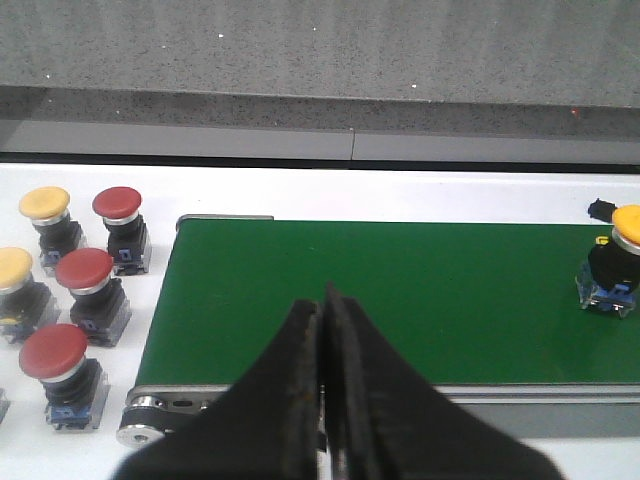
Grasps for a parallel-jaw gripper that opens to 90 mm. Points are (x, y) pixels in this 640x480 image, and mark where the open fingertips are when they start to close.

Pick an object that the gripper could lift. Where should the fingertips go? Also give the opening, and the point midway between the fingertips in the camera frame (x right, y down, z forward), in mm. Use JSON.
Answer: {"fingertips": [[18, 377], [113, 370]], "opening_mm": 59, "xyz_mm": [-167, 103, 325]}

